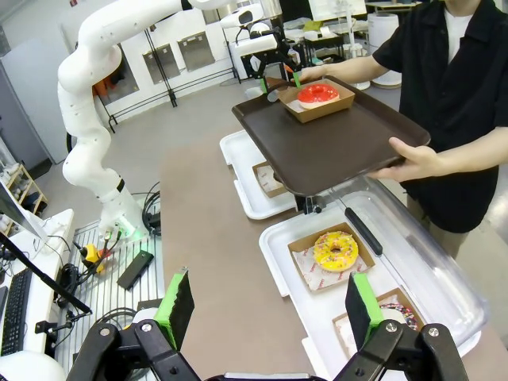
What gripper opening do I need for the yellow donut? -> My estimate is 0.091m.
What is the distance between the camera and the box at column 288, row 95? -> 0.643m from the camera.
If you stretched a string from the box at column 288, row 95 straight to the yellow donut at column 336, row 261, how long would it be? -> That's roughly 0.386m.
Report the depth value at the yellow donut. -> Estimated at 0.556m.
